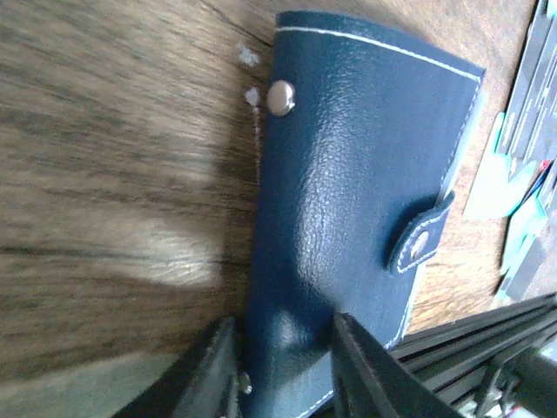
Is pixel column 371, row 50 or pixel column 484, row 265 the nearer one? Pixel column 371, row 50.
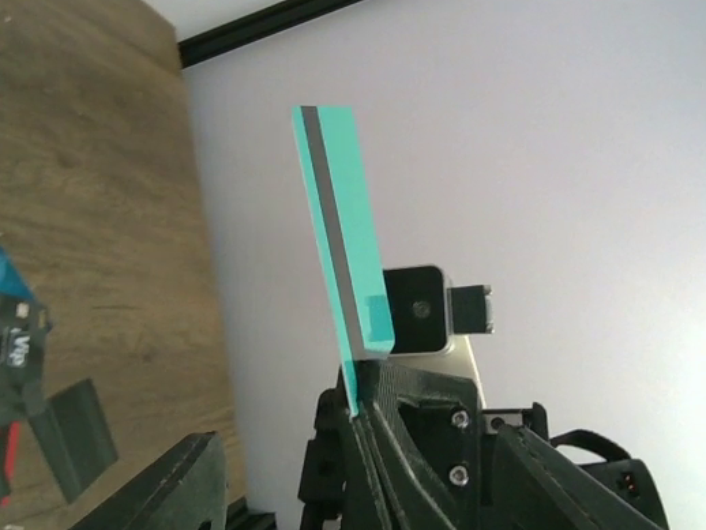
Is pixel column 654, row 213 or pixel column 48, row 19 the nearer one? Pixel column 48, row 19.
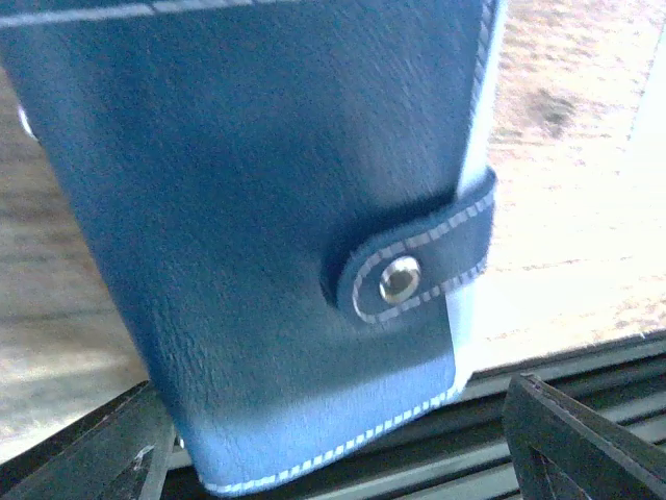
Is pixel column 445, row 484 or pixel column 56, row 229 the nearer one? Pixel column 56, row 229.
